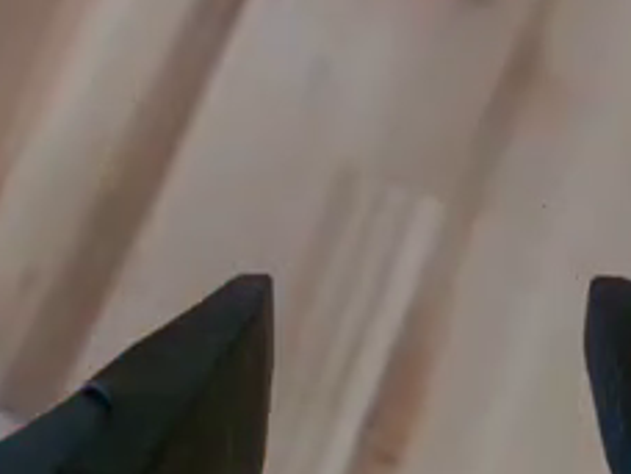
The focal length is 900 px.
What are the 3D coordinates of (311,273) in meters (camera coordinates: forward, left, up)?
(0.292, 0.001, -0.011)

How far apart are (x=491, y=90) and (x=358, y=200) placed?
0.197ft

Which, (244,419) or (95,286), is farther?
(95,286)

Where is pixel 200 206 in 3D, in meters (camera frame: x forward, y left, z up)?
(0.291, 0.036, 0.010)

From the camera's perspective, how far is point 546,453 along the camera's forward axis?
0.296 meters

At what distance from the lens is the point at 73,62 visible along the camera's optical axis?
290mm

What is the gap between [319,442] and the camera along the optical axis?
289mm

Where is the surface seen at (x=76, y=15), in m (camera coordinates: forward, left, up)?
(0.291, 0.077, 0.072)

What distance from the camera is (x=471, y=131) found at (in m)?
0.300

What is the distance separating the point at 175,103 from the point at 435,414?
131 millimetres

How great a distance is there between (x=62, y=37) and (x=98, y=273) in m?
0.077

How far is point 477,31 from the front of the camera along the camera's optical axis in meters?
0.303

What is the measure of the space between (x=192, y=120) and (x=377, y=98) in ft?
0.202

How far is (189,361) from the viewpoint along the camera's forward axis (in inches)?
3.22

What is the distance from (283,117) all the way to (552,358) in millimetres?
119

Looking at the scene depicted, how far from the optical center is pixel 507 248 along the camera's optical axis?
0.980 ft

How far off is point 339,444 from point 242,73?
124 millimetres

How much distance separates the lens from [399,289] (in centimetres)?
29.5

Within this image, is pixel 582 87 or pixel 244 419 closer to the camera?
pixel 244 419

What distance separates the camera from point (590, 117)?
30.4 centimetres
